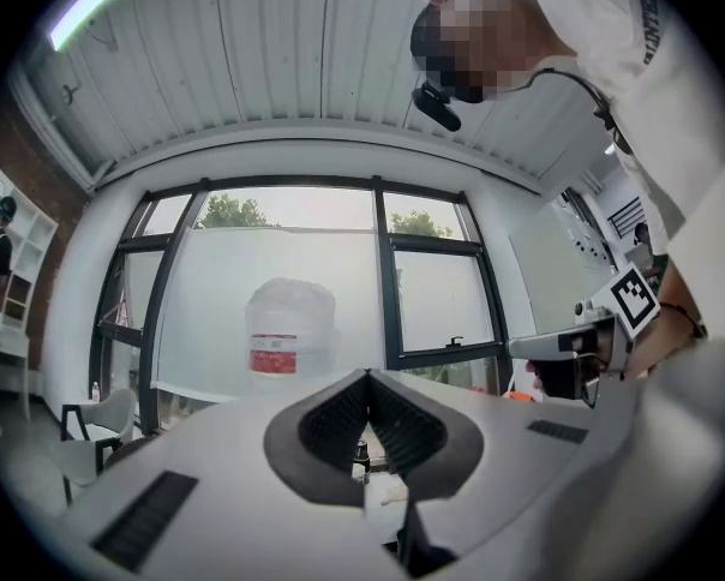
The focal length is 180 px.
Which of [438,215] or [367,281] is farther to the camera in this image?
[438,215]

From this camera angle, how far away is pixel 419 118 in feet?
3.79

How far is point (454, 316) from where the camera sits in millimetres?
1204

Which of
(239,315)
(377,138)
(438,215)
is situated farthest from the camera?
(438,215)

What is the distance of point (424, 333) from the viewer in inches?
44.68

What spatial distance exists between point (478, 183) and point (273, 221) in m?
1.89

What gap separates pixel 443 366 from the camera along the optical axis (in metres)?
1.13

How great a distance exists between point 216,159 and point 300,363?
1872mm

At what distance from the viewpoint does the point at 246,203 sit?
1.33 m

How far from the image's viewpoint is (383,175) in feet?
4.83

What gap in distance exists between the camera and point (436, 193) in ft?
5.25

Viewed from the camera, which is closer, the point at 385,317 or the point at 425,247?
the point at 385,317

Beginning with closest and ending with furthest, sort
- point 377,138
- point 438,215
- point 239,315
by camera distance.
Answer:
1. point 239,315
2. point 377,138
3. point 438,215

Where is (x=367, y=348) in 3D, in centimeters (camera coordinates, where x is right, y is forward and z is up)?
(3.3, 108.7, -35.8)

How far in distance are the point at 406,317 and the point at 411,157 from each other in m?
1.32

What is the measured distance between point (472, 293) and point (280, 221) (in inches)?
63.44

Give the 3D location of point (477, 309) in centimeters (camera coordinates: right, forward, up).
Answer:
(87.3, 125.1, -14.8)

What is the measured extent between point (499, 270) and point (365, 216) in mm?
1180

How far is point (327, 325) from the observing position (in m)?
0.51

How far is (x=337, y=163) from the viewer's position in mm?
1345

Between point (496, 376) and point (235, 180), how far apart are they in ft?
9.22

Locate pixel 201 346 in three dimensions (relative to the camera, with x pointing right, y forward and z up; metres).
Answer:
(-1.059, 0.940, -0.378)

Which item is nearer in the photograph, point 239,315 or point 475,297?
point 239,315
